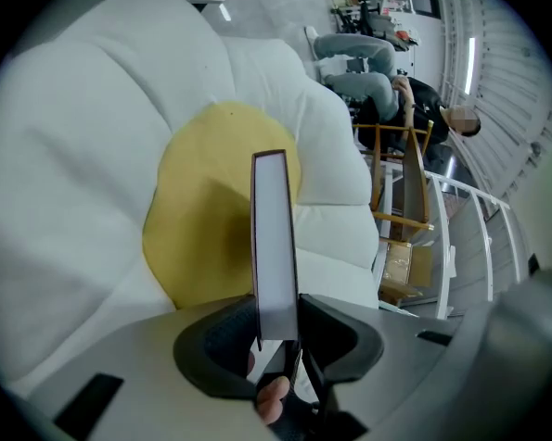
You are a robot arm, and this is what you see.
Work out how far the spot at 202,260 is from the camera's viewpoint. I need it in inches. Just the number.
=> 6.1
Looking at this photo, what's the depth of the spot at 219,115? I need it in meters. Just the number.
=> 0.142
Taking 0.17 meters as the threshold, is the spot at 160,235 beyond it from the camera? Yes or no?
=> no
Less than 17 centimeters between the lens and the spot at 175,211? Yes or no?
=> yes
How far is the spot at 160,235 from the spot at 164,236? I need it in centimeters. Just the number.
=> 0.4
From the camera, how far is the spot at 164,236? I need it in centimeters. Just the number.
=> 11.7
